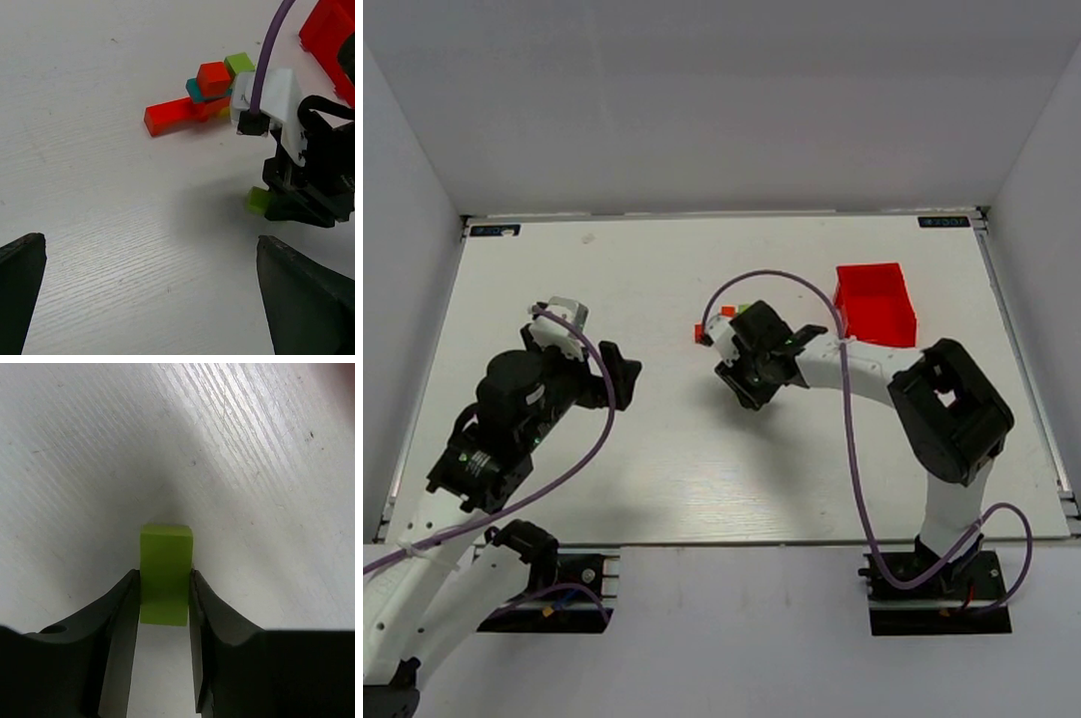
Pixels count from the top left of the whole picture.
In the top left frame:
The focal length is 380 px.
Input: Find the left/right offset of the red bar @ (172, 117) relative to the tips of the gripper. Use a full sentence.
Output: Centering the tool tip on the red bar @ (172, 117) calls for a sideways translation of 0.6 inches right.
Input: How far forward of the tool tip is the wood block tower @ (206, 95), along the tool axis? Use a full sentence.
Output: The forward offset of the wood block tower @ (206, 95) from the gripper's fingertips along the gripper's pointing direction is 10.3 inches.
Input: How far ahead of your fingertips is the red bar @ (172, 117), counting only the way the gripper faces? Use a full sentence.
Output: Projected onto the approach axis, the distance from the fingertips to the red bar @ (172, 117) comes to 10.5 inches.
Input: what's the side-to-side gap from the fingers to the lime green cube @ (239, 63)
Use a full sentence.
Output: The lateral move that lines the hand up with the lime green cube @ (239, 63) is 3.3 inches right.
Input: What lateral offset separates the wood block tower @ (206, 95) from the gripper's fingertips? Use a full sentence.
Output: Relative to the jaws, the side-to-side position of the wood block tower @ (206, 95) is 2.0 inches right.
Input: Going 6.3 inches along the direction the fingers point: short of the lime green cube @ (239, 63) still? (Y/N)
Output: Y
